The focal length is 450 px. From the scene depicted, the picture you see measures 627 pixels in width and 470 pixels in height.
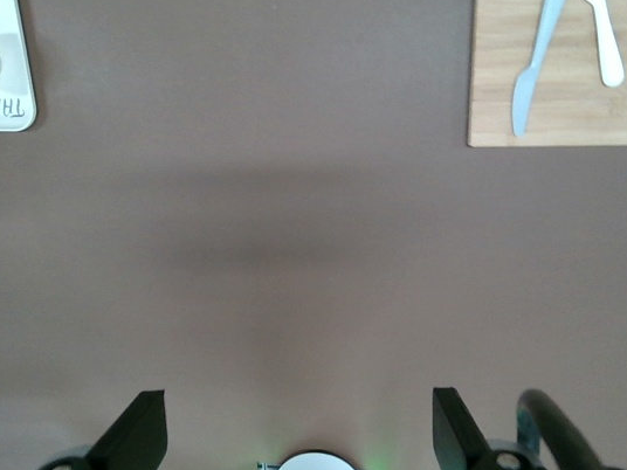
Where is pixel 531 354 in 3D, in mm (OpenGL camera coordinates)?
(311, -171, -632)

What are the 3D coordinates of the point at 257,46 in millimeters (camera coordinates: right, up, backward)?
(-68, 234, -559)

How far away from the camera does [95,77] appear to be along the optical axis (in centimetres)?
59.7

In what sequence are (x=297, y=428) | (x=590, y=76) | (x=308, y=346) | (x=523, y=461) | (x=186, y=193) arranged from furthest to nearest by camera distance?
(x=297, y=428) → (x=308, y=346) → (x=186, y=193) → (x=590, y=76) → (x=523, y=461)

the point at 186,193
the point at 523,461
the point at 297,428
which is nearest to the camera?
the point at 523,461

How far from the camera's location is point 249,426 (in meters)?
0.728

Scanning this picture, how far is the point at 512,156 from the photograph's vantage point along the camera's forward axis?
1.829 feet

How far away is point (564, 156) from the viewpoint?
21.63 inches

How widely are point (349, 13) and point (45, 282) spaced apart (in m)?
0.585

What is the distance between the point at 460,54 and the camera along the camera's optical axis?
1.745 ft

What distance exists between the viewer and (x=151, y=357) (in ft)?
2.339

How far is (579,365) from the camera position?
2.060 feet

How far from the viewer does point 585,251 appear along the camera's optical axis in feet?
1.905

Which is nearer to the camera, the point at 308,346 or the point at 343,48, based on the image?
the point at 343,48

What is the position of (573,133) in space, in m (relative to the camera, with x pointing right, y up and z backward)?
(0.318, 0.123, -0.536)

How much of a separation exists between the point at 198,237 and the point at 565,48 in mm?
523

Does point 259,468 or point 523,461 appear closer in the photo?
point 523,461

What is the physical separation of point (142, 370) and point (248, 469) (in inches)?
9.52

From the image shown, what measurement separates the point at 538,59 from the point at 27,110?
659 mm

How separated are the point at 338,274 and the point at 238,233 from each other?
15.1cm

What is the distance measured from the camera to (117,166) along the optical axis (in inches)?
24.75

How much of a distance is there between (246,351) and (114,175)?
1.037ft

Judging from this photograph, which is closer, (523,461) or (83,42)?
(523,461)
